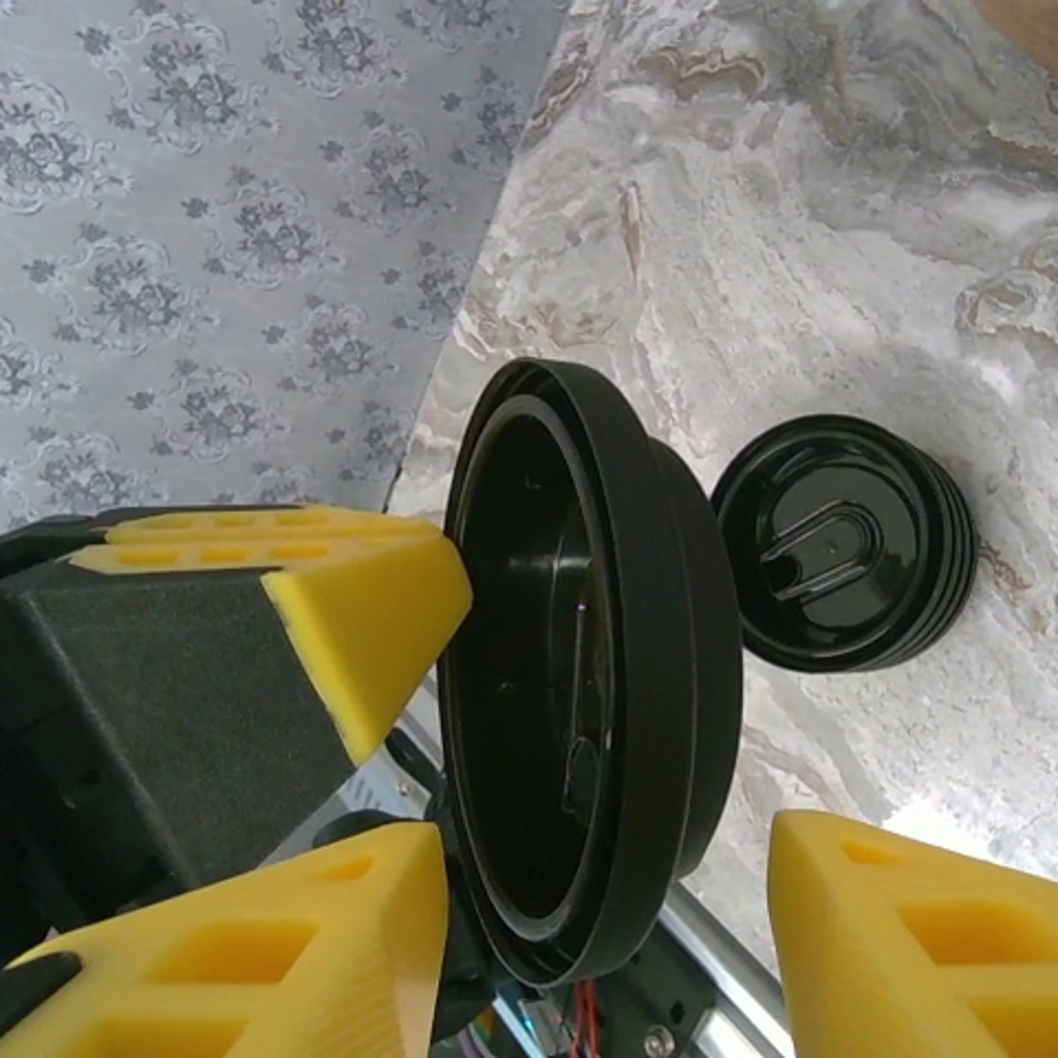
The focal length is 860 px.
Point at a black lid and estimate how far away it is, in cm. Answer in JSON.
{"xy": [616, 662], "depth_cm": 10.1}
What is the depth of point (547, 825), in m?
0.150
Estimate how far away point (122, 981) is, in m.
0.061
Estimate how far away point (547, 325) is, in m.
0.481
